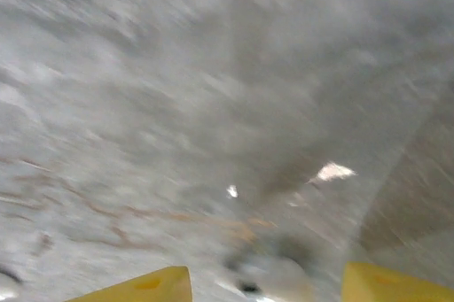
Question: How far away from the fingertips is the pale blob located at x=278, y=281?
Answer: About 1.3 centimeters straight-line.

